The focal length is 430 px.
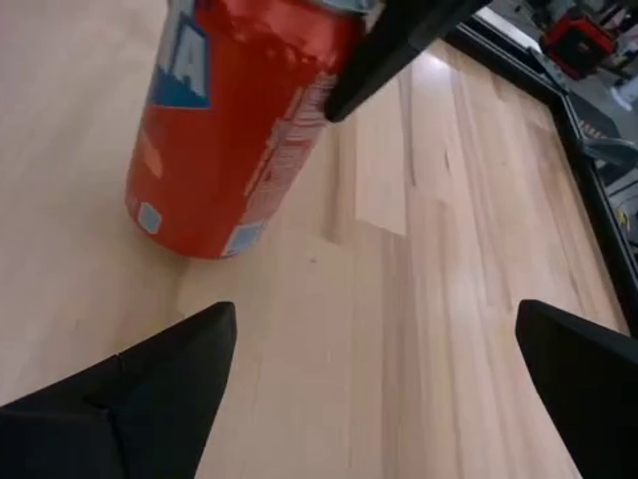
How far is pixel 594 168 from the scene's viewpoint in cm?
47.6

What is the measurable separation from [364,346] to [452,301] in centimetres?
8.4

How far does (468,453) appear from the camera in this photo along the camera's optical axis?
0.232 m

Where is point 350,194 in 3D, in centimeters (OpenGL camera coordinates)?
(2.2, 3.0, -29.0)

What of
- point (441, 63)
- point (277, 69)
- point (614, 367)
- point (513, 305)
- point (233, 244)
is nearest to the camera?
point (614, 367)

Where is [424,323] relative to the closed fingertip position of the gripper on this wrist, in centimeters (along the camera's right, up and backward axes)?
(5.0, -3.3, -15.6)

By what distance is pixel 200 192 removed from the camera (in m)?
0.166

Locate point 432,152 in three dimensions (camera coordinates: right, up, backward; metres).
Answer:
(0.098, 0.075, -0.365)

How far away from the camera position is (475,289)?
0.997ft

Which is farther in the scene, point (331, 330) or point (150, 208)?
point (331, 330)

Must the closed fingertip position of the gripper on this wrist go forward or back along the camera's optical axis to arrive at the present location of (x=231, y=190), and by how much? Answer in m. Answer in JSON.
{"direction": "forward", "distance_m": 0.057}

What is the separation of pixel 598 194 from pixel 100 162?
47.5 centimetres

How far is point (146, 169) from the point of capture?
0.172m

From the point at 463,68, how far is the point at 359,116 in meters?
0.217

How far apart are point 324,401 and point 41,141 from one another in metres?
0.183

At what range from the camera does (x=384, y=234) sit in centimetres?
28.8

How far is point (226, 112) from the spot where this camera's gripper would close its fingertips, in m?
0.083

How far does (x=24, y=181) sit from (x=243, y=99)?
123 mm

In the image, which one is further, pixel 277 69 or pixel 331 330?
pixel 331 330

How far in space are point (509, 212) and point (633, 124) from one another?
418.0cm

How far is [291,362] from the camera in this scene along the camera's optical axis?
211 mm

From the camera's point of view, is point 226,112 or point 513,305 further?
point 513,305

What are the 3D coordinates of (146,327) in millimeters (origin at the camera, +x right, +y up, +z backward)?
(-74, -38, -189)

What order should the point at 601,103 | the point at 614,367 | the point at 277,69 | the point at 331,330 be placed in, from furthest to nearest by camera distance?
the point at 601,103
the point at 331,330
the point at 277,69
the point at 614,367

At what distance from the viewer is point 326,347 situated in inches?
8.83

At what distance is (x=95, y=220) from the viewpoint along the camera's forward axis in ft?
0.662

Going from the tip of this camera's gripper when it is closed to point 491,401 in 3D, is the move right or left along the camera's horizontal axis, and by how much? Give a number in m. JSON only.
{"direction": "right", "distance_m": 0.090}
